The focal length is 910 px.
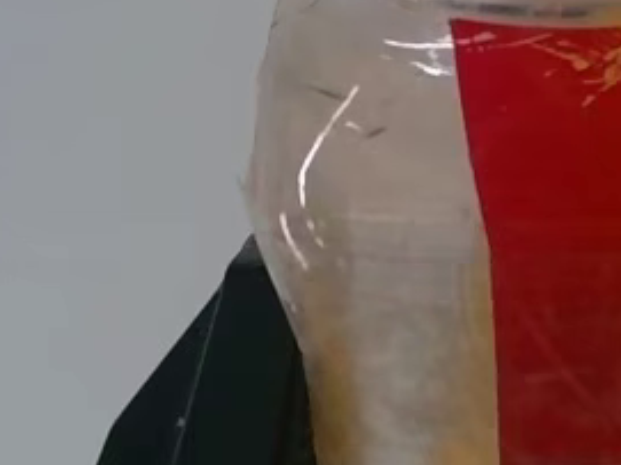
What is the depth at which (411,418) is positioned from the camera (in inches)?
2.55

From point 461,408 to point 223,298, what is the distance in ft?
0.07

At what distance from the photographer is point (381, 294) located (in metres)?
0.06

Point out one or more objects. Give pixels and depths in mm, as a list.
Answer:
- bottle (544,289): 57 mm

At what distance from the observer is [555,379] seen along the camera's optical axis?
60 mm

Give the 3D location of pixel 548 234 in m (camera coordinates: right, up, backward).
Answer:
(0.015, 0.000, -0.056)

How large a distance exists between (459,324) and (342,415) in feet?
0.04

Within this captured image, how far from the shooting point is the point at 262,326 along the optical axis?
7.0 centimetres

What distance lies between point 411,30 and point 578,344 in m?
0.02

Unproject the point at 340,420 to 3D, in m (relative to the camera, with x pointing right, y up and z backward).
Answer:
(0.002, -0.014, -0.068)

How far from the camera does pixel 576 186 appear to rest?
0.188 ft

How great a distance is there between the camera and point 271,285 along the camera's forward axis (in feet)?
0.24

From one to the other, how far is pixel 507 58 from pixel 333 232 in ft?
0.06

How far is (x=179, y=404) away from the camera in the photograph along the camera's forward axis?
66mm

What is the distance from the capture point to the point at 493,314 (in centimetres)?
5.9
